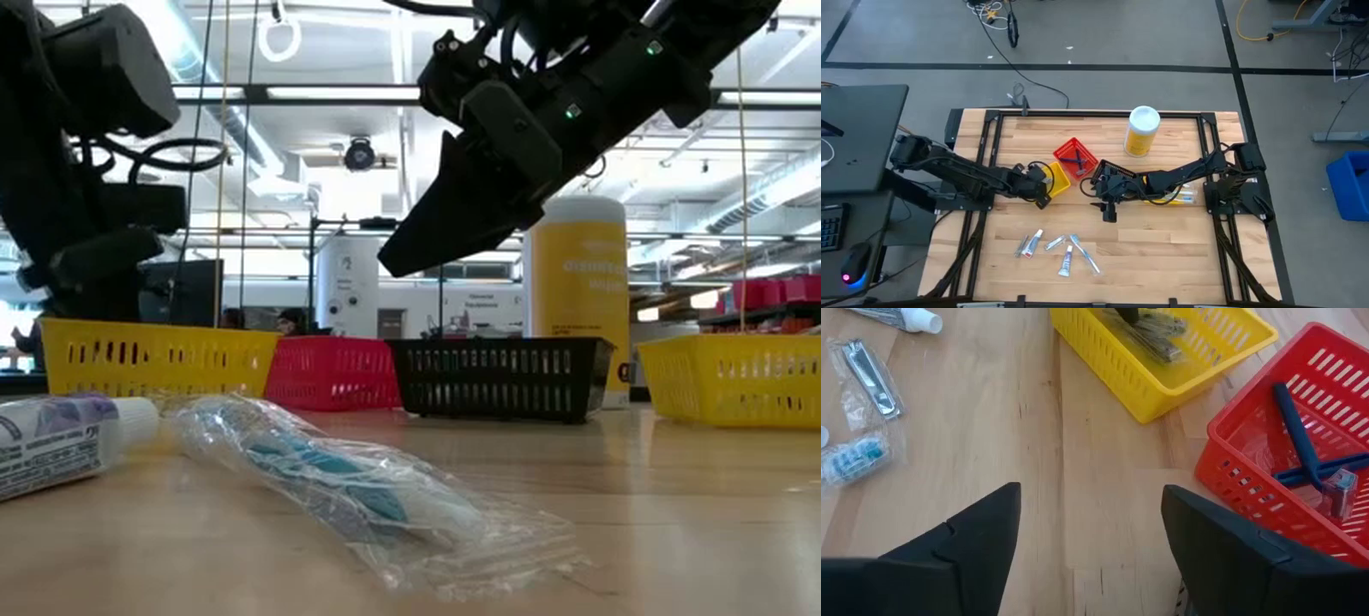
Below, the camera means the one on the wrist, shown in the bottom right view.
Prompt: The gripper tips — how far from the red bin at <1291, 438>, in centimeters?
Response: Approx. 19.7 cm

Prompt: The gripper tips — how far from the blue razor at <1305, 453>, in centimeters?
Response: Approx. 19.0 cm

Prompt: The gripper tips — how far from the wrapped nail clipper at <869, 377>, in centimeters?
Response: Approx. 21.0 cm

